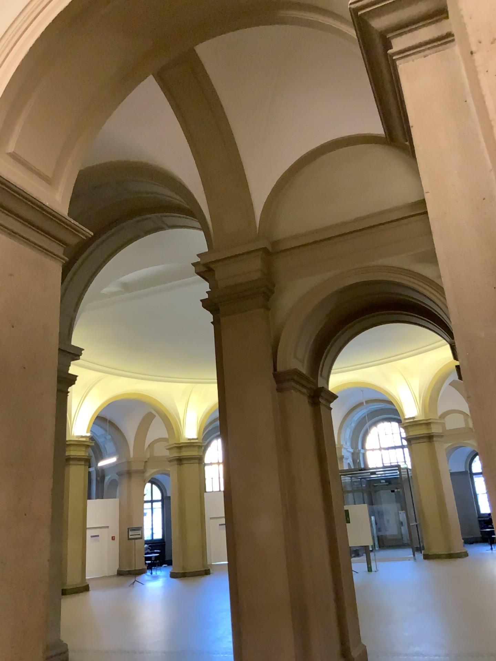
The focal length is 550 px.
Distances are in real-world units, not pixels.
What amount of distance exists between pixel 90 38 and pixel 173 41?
41 centimetres

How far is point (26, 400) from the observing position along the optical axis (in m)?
2.35

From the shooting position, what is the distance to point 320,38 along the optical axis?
2484 mm

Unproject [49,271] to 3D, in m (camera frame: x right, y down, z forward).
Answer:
(-0.95, -0.25, 2.63)

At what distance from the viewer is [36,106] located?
2.61 metres

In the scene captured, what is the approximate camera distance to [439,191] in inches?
59.7

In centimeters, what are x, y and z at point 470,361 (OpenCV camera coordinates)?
(55, 9, 135)

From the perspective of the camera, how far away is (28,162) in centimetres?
262

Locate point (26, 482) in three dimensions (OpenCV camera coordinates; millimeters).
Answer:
(-904, 652, 2252)

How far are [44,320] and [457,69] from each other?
1950 millimetres

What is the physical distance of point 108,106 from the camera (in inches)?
115

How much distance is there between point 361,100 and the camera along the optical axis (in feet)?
7.87

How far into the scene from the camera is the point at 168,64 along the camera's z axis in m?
2.88

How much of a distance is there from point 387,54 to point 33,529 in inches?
86.6

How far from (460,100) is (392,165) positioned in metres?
0.48

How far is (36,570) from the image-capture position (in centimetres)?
222

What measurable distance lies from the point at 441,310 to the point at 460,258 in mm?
142
